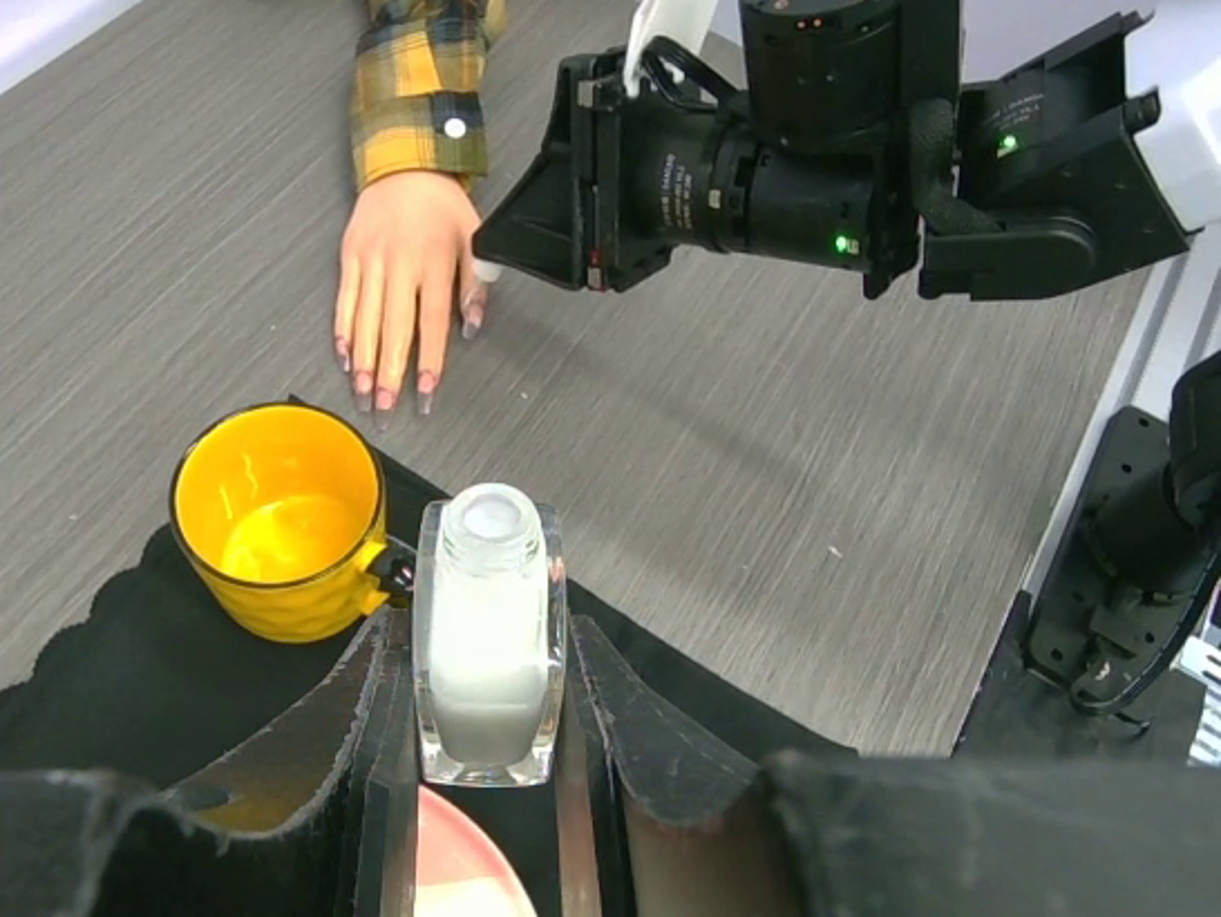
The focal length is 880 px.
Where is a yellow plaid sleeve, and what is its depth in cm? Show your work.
Pixel: (428, 39)
Edge pixels: (354, 84), (479, 84)
Size in the image = 479 - 354 = 125 px
Real size: about 7.9 cm
Distance from the camera = focal length * real size / size in the image = 880 * 7.9 / 125 = 55.6 cm
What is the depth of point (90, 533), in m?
0.445
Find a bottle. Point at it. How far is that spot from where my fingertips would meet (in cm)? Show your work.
Where the fingertips would meet: at (487, 631), depth: about 14.9 cm
Bottle: at (488, 629), depth: about 11.4 cm
Forward = object depth - fingertip depth = 11.4 - 14.9 = -3.5 cm
Right of the fingertips: about 0.1 cm
Down from the fingertips: about -0.5 cm
Distance = sqrt(forward^2 + right^2 + down^2) = sqrt((-3.5)^2 + 0.1^2 + (-0.5)^2) = 3.5 cm
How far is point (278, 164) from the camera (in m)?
0.566
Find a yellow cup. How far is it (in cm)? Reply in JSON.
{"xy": [278, 490], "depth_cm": 43.4}
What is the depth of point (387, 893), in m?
0.091
